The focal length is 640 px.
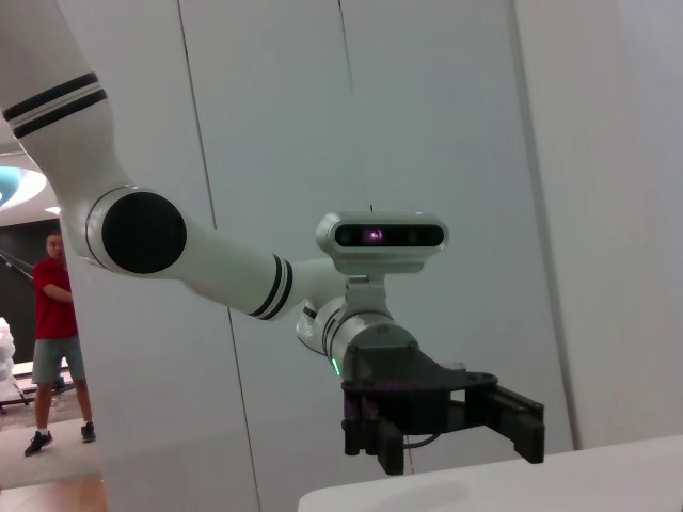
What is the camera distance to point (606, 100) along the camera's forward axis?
1.106 metres

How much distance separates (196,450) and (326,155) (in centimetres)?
75.1

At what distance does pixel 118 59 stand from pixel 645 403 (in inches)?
52.15

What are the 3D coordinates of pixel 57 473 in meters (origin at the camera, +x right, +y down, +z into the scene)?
(-1.381, 1.019, 3.090)

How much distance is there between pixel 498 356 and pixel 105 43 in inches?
45.50

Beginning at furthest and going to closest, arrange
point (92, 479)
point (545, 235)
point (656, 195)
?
point (92, 479), point (545, 235), point (656, 195)

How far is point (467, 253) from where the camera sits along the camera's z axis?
4.833 feet

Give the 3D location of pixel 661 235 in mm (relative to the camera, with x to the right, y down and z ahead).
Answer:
(483, -35, 1010)

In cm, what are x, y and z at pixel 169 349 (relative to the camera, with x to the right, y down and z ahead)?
(-42.0, 21.4, 151.7)

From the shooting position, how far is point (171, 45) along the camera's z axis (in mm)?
1503

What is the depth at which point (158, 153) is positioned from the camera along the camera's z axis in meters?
1.510

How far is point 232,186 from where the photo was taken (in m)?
1.505

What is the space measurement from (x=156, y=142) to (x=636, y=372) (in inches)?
44.32

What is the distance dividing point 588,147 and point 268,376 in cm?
84.8

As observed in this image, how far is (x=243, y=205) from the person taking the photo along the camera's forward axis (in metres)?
1.504

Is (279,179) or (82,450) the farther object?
(82,450)

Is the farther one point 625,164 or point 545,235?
point 545,235

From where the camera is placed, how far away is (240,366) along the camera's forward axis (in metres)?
1.510

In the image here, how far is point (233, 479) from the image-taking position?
151.1cm

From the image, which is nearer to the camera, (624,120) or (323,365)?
(624,120)

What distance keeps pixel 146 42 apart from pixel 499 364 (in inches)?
43.16

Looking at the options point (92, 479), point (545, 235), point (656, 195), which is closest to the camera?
point (656, 195)

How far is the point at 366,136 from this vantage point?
4.868ft
